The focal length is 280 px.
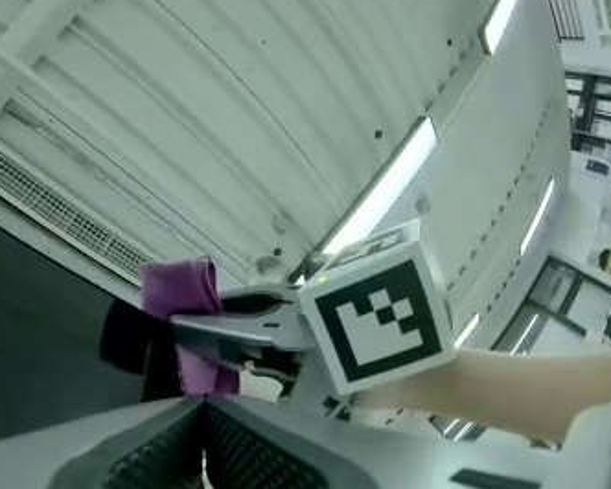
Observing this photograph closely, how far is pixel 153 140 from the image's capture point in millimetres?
1093

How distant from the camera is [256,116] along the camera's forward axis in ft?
4.396

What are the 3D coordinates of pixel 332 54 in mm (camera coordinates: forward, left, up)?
(1451, -210, 1035)

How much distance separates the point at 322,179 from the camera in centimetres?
169.0

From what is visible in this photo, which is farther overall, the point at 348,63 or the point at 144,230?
the point at 348,63

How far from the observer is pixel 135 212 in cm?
114.0

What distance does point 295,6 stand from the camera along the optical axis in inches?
48.95

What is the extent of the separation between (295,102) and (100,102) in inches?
38.09

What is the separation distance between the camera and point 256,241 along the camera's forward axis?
1586mm

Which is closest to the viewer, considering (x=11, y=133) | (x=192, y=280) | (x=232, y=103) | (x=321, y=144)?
(x=192, y=280)

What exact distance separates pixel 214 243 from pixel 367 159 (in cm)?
109.6

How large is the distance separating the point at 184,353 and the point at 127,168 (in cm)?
119.1

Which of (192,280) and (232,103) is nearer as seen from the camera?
(192,280)

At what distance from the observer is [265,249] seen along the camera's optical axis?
64.54 inches

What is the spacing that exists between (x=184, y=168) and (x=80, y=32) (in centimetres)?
79.1

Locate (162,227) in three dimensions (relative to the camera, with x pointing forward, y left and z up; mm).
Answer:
(1247, 692, 95)

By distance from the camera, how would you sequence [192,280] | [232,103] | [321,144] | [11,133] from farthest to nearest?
[321,144]
[232,103]
[11,133]
[192,280]

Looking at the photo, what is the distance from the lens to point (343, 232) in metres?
1.371

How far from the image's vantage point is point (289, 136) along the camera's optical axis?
4.854 feet

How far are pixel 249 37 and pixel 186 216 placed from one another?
0.942 metres

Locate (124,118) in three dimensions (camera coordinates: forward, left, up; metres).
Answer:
(0.984, 0.747, 0.583)

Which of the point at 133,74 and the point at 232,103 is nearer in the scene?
the point at 133,74

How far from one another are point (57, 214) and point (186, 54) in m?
0.915
